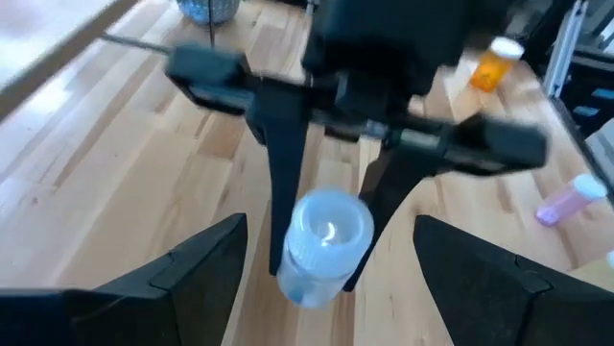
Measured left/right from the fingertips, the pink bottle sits 259 mm right.
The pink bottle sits 300 mm from the camera.
